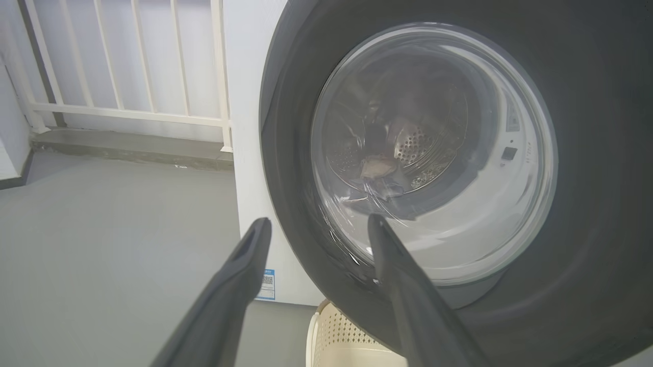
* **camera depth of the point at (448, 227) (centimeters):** 49.1
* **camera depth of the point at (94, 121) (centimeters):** 137.4
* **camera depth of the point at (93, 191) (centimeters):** 103.0
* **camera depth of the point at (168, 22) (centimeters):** 105.1
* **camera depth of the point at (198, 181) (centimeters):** 117.5
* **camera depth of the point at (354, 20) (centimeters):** 33.2
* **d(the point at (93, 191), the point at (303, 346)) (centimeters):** 110.9
